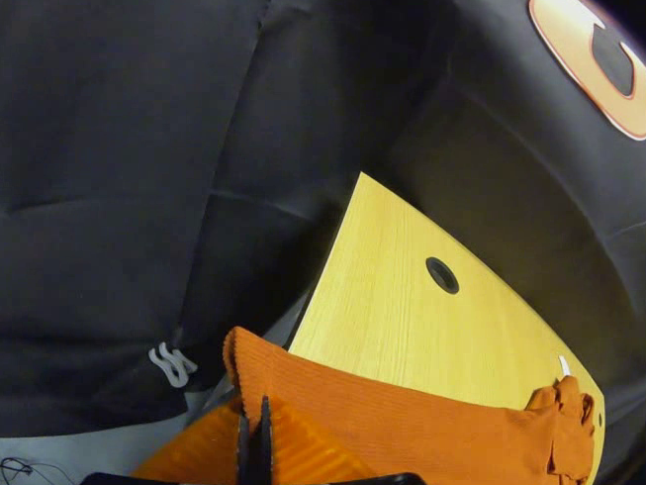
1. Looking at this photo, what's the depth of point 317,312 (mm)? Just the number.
185
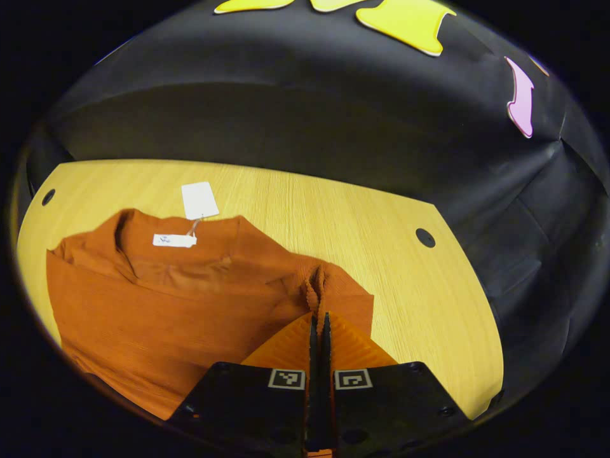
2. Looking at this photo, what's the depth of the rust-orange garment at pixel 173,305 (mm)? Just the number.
156
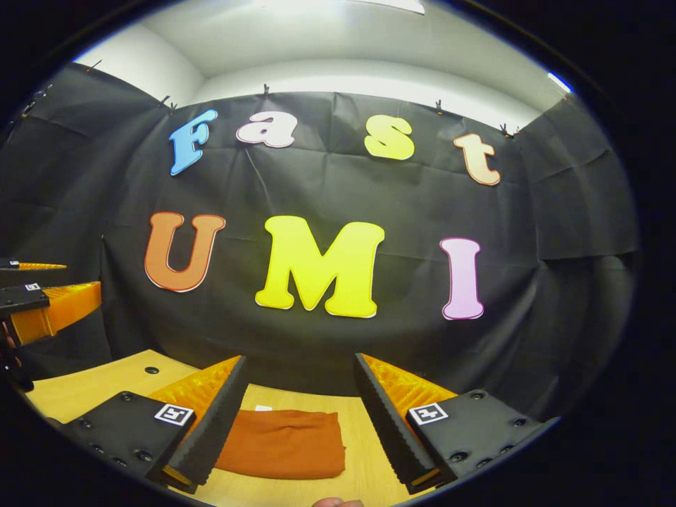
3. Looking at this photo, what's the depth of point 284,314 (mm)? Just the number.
628
